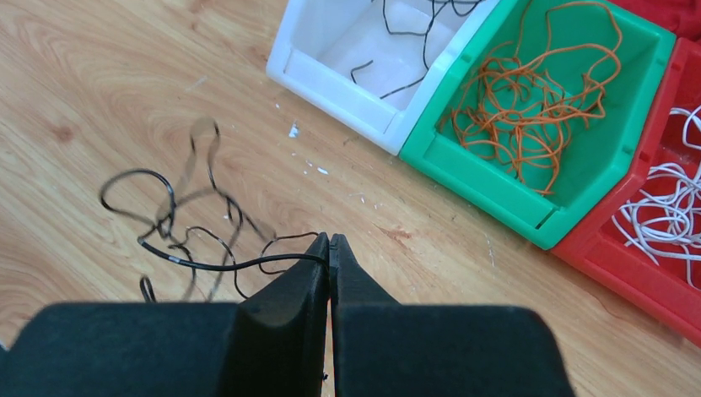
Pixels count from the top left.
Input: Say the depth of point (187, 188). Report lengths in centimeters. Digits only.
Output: 26.3
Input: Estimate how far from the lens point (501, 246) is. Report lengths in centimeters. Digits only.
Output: 27.0
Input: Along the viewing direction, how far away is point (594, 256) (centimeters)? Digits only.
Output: 23.2
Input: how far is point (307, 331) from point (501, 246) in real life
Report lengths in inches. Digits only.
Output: 9.4
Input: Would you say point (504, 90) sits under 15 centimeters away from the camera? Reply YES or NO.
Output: NO
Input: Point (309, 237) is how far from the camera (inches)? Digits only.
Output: 10.2
